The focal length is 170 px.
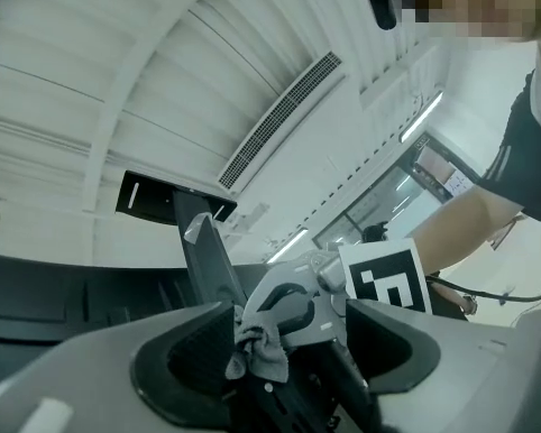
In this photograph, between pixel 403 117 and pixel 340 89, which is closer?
pixel 340 89

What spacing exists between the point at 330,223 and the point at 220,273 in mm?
3831

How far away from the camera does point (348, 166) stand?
2.824 meters

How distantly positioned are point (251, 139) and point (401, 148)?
3330 millimetres

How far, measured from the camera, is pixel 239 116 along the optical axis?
1314 millimetres

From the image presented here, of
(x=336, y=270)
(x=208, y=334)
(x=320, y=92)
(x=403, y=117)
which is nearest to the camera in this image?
(x=208, y=334)

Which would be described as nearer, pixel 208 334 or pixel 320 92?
pixel 208 334

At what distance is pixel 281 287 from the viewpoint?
0.178 m

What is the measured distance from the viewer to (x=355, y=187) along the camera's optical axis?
10.462 ft

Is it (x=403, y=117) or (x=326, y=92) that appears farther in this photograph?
(x=403, y=117)

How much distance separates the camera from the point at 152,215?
34.4 cm

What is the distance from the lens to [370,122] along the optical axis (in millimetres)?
2131

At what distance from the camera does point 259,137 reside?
4.144ft

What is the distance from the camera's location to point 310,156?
164.4 centimetres

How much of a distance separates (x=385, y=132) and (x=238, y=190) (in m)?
2.855

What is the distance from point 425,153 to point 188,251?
4242 millimetres

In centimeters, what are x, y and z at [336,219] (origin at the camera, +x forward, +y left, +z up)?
(370.5, -150.6, -6.1)

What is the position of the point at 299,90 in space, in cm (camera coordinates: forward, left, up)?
(107.6, -18.9, 93.6)

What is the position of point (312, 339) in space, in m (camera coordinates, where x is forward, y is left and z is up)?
(0.152, -0.042, -0.131)

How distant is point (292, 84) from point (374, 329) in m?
1.435

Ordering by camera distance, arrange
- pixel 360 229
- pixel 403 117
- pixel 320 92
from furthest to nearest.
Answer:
pixel 360 229
pixel 403 117
pixel 320 92

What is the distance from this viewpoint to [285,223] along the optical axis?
3293mm

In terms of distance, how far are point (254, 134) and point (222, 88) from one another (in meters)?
0.421
